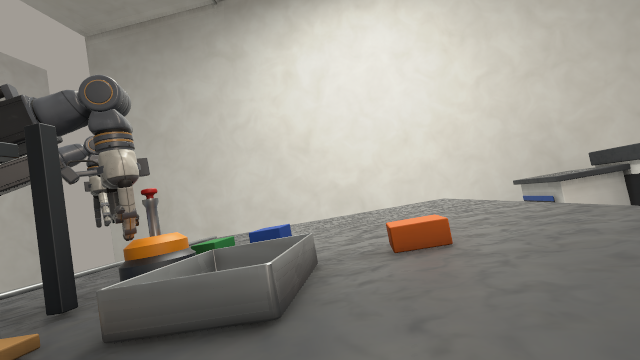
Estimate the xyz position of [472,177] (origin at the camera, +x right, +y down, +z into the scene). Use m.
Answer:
(2.014, -0.033, 4.476)

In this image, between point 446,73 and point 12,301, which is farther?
point 446,73

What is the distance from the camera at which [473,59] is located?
178.85 inches

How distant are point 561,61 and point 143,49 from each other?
590.7cm

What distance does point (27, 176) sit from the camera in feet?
3.162

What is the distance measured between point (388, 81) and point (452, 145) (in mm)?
1229

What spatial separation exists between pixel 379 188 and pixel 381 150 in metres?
0.522

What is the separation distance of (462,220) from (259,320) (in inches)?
18.74

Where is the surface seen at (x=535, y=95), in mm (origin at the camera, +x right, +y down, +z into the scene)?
(2811, -1102, 4420)

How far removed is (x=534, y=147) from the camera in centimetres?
439.3

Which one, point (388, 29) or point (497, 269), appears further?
point (388, 29)

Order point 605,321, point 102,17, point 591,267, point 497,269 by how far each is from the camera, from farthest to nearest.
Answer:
point 102,17 > point 497,269 > point 591,267 > point 605,321

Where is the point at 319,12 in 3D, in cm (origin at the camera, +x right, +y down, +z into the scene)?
(-0.7, -239.8, 485.0)

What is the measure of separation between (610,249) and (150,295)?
0.352 metres

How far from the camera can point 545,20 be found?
4446mm

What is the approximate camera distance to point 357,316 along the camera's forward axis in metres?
0.216

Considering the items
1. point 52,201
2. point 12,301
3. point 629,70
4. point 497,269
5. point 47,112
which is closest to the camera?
point 497,269

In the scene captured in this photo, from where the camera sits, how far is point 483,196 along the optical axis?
4.447 m

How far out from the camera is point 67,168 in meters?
0.538

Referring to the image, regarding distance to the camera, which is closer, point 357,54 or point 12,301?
point 12,301

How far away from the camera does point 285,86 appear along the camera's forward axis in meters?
4.866

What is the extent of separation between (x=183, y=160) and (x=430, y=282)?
17.112ft

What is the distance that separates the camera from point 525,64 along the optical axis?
4.454 m
